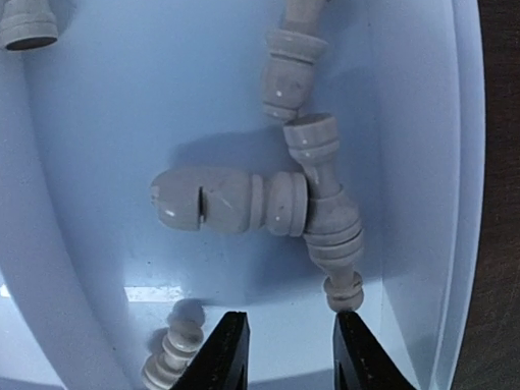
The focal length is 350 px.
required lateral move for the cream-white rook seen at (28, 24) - left
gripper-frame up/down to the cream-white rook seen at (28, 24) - up: 88 mm
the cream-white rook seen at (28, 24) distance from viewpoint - 62 mm
